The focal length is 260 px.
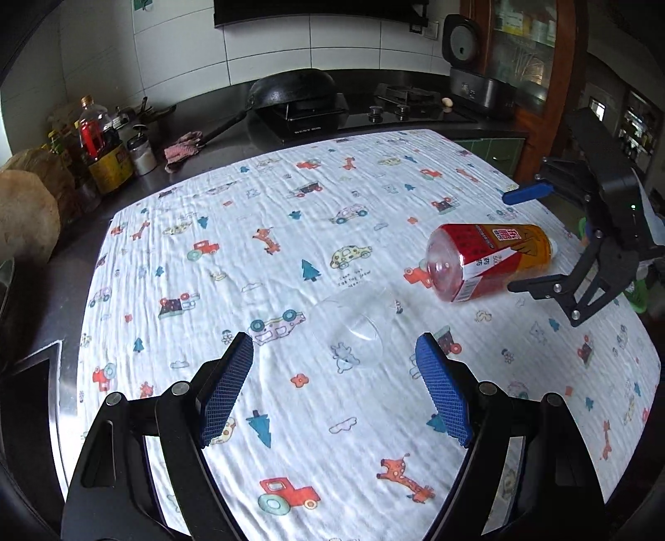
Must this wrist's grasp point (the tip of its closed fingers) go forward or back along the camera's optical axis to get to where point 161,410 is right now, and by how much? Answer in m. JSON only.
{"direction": "back", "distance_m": 0.073}

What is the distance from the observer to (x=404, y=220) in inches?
12.26

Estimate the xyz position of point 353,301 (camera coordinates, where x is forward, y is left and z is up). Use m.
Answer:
(0.237, -0.017, -0.030)

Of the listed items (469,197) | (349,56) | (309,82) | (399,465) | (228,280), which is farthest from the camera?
(349,56)

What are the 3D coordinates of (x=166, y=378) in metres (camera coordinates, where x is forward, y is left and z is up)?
(0.182, 0.155, -0.101)

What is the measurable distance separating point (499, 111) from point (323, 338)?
1.154 meters

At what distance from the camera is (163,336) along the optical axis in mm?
211

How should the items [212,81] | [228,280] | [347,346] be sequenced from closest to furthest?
[347,346]
[228,280]
[212,81]

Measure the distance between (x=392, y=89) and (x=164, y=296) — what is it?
0.940m

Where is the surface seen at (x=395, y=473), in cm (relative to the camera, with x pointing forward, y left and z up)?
(13.7, -4.3, -14.7)

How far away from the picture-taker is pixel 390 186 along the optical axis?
0.365 meters

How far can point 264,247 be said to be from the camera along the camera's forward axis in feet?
0.943

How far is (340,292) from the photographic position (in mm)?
244

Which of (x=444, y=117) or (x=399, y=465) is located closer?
(x=399, y=465)

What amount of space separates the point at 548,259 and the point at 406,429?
8.59 inches

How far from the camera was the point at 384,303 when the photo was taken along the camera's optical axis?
23.4 centimetres

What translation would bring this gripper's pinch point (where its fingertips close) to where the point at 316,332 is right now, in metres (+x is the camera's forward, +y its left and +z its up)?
(0.087, 0.015, -0.020)

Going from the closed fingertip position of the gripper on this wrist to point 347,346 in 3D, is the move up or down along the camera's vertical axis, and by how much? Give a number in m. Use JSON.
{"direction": "down", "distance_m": 0.030}

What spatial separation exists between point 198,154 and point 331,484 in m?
0.679

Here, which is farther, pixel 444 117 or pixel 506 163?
pixel 506 163

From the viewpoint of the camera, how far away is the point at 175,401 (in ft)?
0.205

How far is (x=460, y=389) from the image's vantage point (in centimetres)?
7.3

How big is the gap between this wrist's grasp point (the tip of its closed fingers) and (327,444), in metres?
0.096

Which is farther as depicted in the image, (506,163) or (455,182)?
(506,163)

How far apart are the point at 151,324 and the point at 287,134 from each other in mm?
516

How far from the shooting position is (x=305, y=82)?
1.931 ft

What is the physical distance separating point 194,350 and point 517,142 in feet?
4.166
